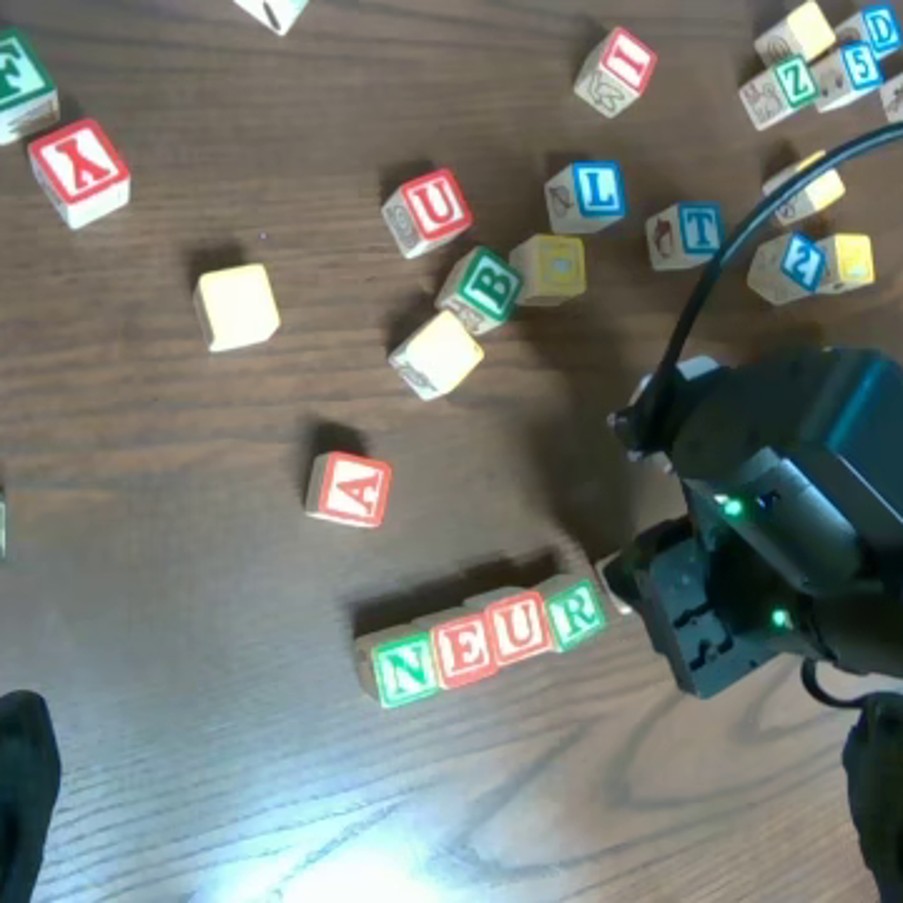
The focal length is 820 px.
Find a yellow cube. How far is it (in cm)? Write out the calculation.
Location: (234, 304)
Endpoints: (226, 268), (245, 343)
Size in pixels = √((245 - 226)² + (343 - 268)²) = 77 px
Real size ≈ 3.4 cm
Depth = focal length · real size / size in pixels = 820 · 3.4 / 77 = 36.2 cm
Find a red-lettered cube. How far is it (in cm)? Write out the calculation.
Location: (347, 497)
Endpoints: (313, 481), (386, 498)
Size in pixels = √((386 - 313)² + (498 - 481)²) = 75 px
Real size ≈ 3.5 cm
Depth = focal length · real size / size in pixels = 820 · 3.5 / 75 = 38.3 cm
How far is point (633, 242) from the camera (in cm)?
48.2
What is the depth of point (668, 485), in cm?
47.9
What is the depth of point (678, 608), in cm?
33.6
